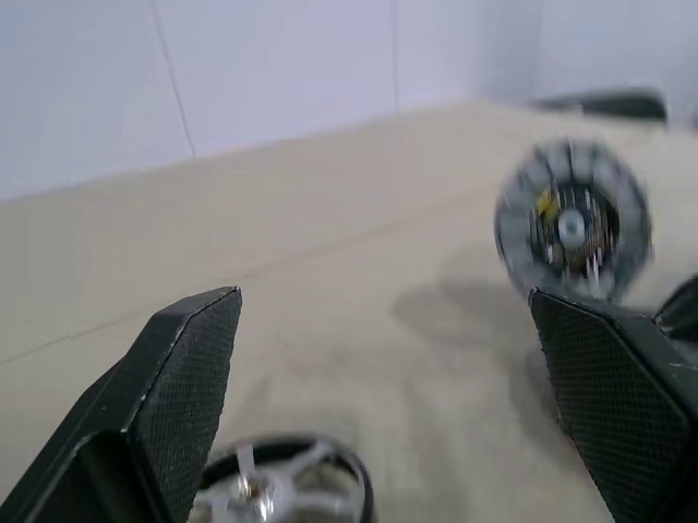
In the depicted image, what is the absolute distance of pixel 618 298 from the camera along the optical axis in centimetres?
21.0

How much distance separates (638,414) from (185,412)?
7.1 centimetres

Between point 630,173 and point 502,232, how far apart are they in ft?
0.214

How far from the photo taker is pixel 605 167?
20.5 cm

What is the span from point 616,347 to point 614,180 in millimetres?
168

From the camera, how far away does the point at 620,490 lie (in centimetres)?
7.0

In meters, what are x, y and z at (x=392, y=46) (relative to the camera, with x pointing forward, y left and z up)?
(0.810, -0.082, 0.420)

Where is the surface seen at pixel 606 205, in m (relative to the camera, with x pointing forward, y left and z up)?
(0.205, -0.125, 0.029)

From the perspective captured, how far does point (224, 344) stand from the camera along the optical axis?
92mm

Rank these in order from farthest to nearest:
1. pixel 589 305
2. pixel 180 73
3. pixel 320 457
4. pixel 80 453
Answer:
pixel 180 73, pixel 320 457, pixel 589 305, pixel 80 453

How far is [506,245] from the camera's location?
0.221 m

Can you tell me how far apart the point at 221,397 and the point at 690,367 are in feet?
0.274

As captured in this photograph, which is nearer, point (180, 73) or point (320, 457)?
point (320, 457)

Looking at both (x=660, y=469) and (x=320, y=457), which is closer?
(x=660, y=469)

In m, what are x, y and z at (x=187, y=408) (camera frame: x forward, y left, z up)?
(0.070, 0.027, -0.024)

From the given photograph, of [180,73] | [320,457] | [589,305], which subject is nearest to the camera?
[589,305]

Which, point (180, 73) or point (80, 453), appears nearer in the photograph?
point (80, 453)

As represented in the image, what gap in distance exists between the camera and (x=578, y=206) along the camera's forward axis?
0.683 feet

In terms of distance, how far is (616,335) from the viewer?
7.0cm

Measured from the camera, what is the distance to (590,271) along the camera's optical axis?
0.209m

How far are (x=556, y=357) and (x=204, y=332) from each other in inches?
2.85

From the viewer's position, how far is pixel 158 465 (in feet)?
0.201
